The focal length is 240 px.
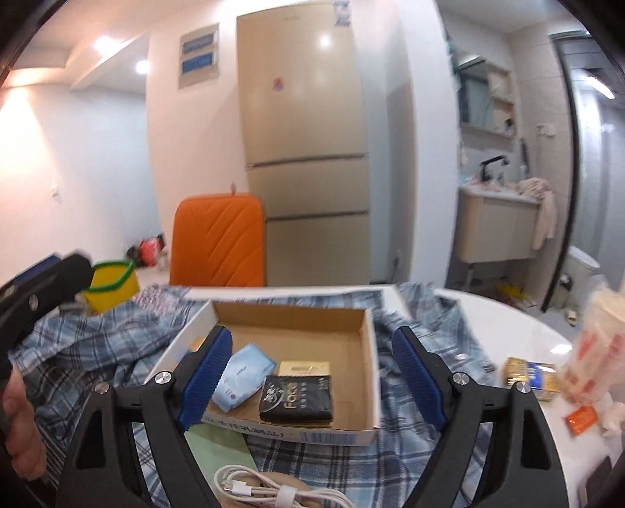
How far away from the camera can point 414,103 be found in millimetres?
863

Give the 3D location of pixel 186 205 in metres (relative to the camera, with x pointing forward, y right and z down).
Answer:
(0.583, -0.346, -0.159)

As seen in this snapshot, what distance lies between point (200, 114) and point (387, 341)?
1698 millimetres

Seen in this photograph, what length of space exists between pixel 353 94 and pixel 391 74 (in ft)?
1.788

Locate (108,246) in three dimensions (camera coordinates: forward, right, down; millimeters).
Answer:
(2190, -2552, -211)

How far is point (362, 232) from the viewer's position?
3.482 ft

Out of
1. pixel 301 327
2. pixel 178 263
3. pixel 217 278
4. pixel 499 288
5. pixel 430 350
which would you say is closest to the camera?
pixel 430 350

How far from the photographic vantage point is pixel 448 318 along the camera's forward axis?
31.3 cm

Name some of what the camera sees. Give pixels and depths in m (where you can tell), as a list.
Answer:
- blurred white bag [589,351]
- coiled white cable [270,488]
- gold-and-blue pack [527,377]
- white table [508,317]: 0.312 m

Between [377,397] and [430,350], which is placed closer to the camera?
[377,397]

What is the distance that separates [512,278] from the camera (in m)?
1.570

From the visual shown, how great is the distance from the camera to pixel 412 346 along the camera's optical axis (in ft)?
0.299

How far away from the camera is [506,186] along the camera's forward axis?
1293 millimetres

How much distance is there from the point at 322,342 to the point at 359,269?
2.795 feet

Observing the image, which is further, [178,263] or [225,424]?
[178,263]

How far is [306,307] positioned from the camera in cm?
33.4

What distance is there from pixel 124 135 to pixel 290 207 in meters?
2.971

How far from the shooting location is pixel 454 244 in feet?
4.214
